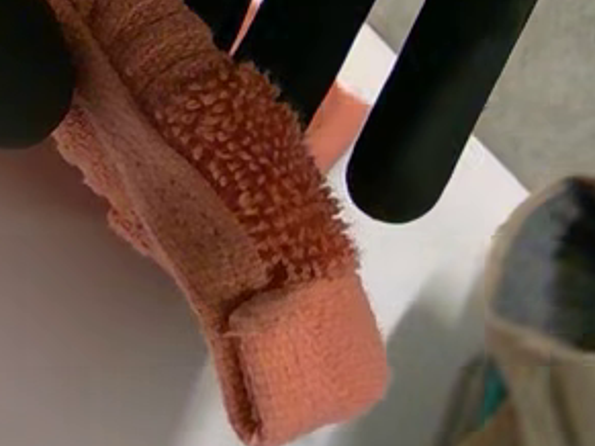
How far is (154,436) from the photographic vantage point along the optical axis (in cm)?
21.2

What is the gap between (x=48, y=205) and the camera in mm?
236

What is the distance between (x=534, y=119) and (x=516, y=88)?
0.081 ft

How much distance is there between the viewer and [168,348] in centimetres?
23.7

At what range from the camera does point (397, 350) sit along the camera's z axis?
32.6cm

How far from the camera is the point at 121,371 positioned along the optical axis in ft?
0.714

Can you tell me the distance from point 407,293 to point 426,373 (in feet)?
0.142

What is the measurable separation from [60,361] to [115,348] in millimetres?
20

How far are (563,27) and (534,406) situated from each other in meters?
0.442

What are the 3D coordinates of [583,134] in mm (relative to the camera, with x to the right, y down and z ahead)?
(188, -60, 580)

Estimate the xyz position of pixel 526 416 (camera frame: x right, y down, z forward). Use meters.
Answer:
(0.045, 0.039, 0.174)

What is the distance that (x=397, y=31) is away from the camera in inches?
23.42

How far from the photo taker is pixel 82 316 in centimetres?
21.9

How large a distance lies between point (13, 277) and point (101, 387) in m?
0.038

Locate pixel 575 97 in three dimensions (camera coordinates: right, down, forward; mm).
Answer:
(182, -84, 573)

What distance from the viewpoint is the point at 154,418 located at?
216 mm

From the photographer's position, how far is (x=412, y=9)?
586 mm
